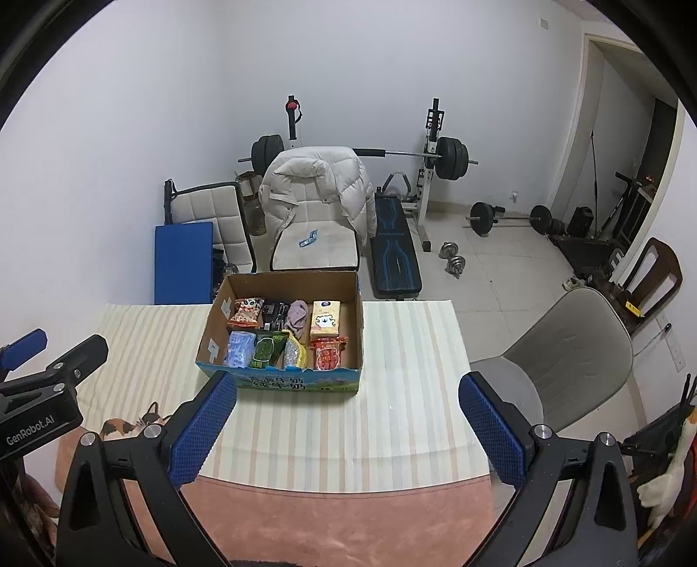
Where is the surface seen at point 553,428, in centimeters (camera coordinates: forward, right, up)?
(63.9, 71.6, -45.6)

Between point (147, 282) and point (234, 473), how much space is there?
95.0cm

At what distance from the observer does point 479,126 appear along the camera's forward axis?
1661 mm

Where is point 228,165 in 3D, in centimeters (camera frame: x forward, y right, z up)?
(165.7, -86.5, 95.3)

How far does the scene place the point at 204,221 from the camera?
3.638 feet

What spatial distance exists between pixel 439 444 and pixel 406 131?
2.045m

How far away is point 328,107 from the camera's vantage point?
1611 mm

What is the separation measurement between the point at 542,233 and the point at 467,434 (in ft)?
8.356

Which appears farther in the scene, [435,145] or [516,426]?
[435,145]

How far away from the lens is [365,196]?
1.347 metres

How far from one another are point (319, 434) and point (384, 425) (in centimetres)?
13.4

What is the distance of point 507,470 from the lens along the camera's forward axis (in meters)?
0.063

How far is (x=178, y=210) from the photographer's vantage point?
41.73 inches

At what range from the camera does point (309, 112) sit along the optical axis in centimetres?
163.0

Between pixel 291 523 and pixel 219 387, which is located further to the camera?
pixel 291 523

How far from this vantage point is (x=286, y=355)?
1.849ft

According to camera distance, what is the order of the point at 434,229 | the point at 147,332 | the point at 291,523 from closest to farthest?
the point at 291,523, the point at 147,332, the point at 434,229

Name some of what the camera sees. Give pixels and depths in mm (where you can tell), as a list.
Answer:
- padded bench (394,251): 1696 mm
- grey chair (566,362): 653 mm
- open doorway (627,143)
